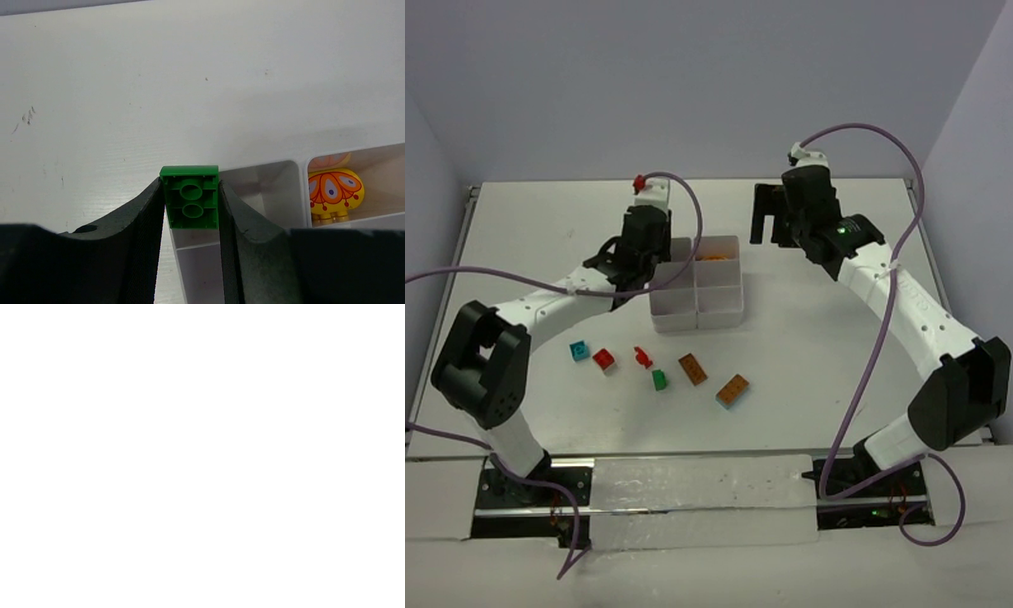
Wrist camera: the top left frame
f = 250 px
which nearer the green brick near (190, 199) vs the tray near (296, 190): The green brick
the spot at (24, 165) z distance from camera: 31.3 cm
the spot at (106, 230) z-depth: 7.4 cm
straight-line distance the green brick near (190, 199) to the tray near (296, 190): 8.0 cm
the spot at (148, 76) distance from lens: 33.9 cm
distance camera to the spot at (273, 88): 32.8 cm
